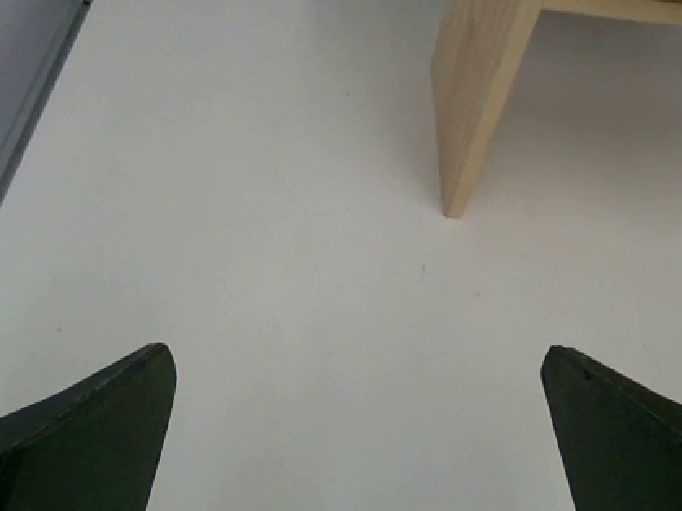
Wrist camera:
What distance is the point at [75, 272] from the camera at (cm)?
Looks like 47.8 centimetres.
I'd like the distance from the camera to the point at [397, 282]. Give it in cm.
The depth is 49.6 centimetres.
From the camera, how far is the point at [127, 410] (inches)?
Its depth is about 4.7 inches.
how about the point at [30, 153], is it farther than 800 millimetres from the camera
No.
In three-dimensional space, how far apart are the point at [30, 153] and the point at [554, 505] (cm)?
I'd say 48.9 centimetres.
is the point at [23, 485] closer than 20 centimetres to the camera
Yes.
